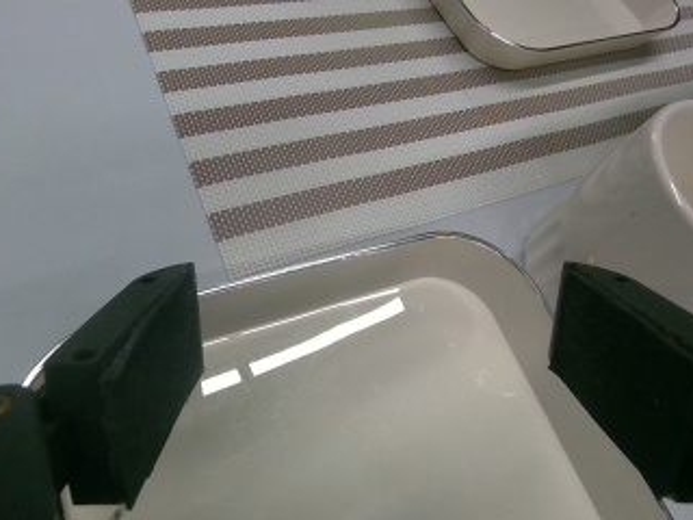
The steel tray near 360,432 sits 14.1 cm from the camera.
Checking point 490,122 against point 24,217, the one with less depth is point 24,217.
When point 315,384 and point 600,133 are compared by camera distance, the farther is point 600,133.
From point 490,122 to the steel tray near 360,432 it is 15.2 cm.
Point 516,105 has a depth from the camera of 22.8 cm.
